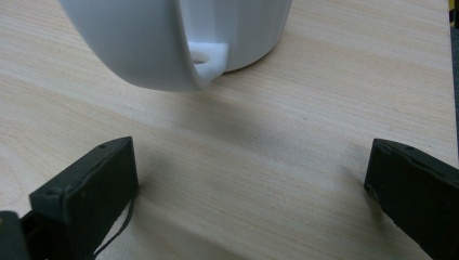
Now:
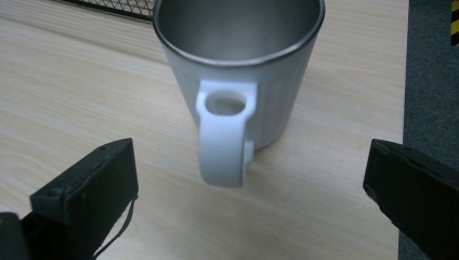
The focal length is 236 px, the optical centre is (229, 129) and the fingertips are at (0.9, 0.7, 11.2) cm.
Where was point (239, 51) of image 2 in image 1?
out of view
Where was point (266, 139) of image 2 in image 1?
[249, 55]
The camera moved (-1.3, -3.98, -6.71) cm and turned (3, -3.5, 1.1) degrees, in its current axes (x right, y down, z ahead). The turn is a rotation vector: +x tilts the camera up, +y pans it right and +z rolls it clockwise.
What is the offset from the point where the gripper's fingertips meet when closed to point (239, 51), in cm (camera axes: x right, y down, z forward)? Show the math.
Same point in image 1: out of view, so can't triangulate
Depth by eye ~ 17.9 cm
Right of the camera = (x - centre x) * depth / focal length = (239 - 229) * 17.9 / 236 = 0.8 cm
Down from the camera = (y - centre y) * depth / focal length = (51 - 129) * 17.9 / 236 = -5.9 cm
Offset = (right, down, depth) - fingertips = (0.8, -5.9, 17.9) - (0.9, 0.7, 11.2) = (-0.1, -6.6, 6.7) cm
If I closed now, would that point be between the fingertips? no
